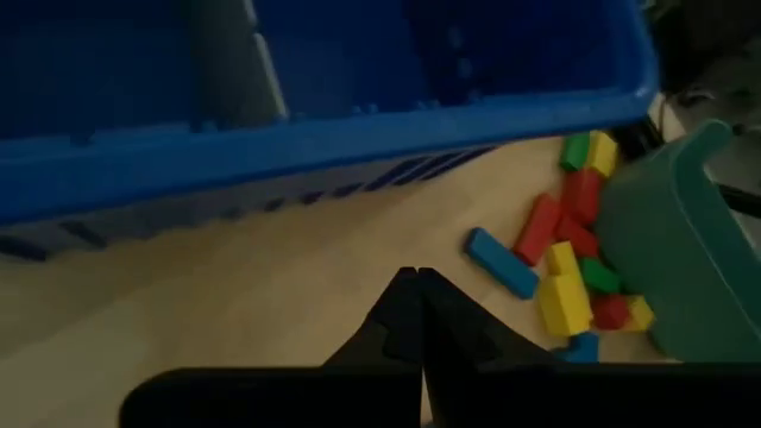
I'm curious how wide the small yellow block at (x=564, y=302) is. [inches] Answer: 2 inches
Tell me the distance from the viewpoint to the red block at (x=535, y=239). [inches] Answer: 15 inches
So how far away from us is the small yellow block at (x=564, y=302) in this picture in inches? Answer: 15 inches
